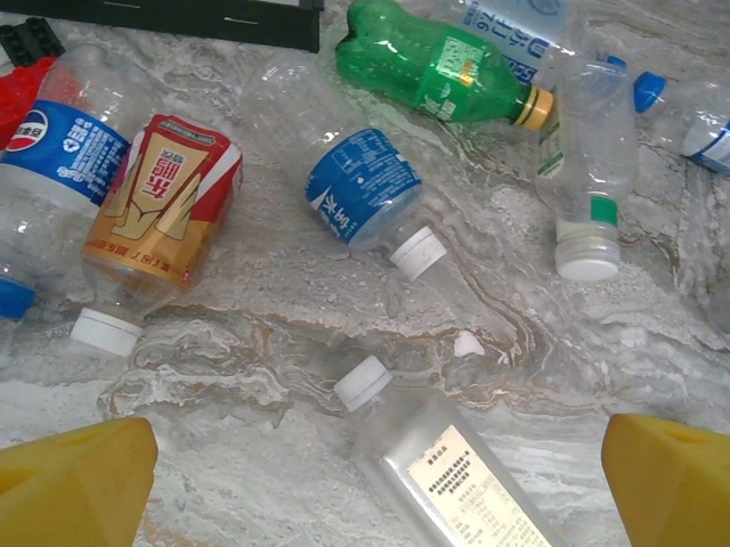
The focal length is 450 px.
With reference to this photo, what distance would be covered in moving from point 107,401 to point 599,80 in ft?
1.284

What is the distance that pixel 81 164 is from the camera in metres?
0.237

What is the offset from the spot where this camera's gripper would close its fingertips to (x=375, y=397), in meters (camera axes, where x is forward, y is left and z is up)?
(0.147, -0.001, -0.031)

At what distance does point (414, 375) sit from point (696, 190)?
0.311m

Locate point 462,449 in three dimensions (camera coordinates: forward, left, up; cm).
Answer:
(22.4, -4.6, -8.8)

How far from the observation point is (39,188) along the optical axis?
0.745ft

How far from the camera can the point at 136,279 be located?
0.225 metres

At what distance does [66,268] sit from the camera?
0.246 meters

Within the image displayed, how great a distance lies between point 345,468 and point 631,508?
0.669ft

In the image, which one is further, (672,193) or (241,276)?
(672,193)

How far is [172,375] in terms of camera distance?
26.1 centimetres

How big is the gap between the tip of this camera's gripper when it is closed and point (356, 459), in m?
0.191

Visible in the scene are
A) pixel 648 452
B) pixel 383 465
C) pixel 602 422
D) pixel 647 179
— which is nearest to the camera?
pixel 648 452

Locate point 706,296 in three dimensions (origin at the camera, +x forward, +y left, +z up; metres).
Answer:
(0.356, -0.270, -0.018)

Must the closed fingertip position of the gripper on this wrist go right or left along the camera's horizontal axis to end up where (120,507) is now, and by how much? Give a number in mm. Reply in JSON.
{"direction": "left", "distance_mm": 48}

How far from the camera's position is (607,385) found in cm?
31.5

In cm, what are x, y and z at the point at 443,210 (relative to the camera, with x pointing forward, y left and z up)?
(33.2, -5.4, 4.7)

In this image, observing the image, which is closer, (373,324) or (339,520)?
(339,520)

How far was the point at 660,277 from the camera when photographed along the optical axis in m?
0.353

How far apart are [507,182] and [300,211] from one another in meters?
0.164

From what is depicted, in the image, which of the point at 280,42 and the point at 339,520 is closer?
the point at 339,520

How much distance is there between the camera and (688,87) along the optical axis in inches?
14.62

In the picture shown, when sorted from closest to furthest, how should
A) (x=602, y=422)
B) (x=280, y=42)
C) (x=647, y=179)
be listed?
(x=602, y=422)
(x=280, y=42)
(x=647, y=179)

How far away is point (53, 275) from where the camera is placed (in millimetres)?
243

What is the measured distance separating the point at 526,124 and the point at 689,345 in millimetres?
210

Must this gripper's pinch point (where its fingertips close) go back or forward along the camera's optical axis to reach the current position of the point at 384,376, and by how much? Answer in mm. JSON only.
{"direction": "forward", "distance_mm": 152}

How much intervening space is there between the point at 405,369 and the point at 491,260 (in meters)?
0.104
